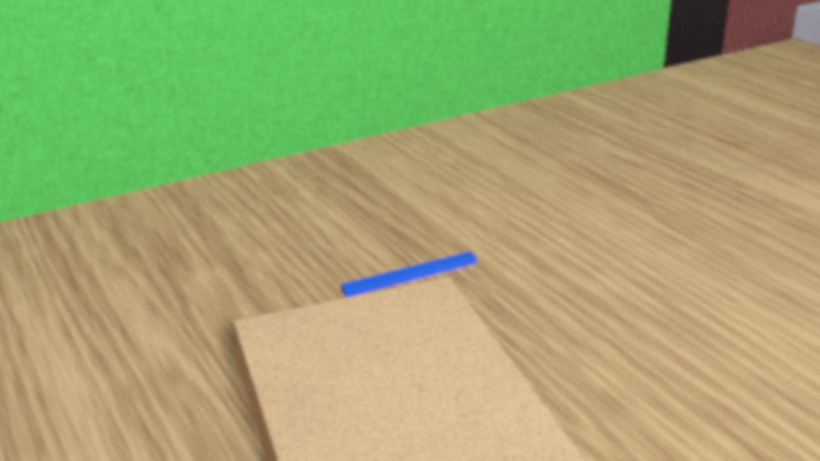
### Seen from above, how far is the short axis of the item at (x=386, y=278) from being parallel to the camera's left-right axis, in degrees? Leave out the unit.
65

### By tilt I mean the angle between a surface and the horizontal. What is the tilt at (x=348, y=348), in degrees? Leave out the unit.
0

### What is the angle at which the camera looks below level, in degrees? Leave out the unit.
29

